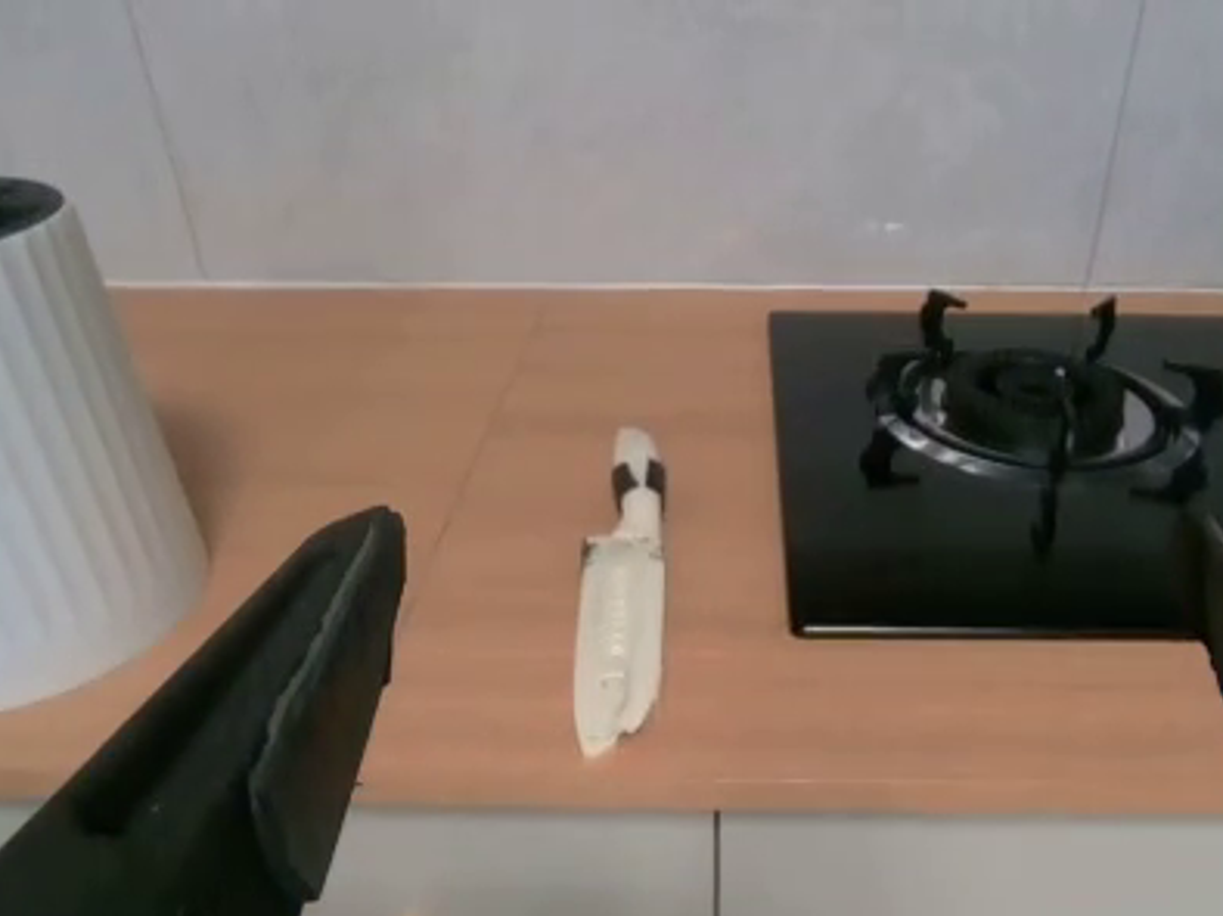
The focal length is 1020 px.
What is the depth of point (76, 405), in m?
0.42
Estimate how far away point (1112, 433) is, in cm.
66.6
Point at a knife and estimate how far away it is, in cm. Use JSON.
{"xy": [622, 585], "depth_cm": 51.5}
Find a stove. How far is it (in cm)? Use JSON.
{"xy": [1004, 439], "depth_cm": 66.3}
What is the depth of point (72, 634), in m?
0.45
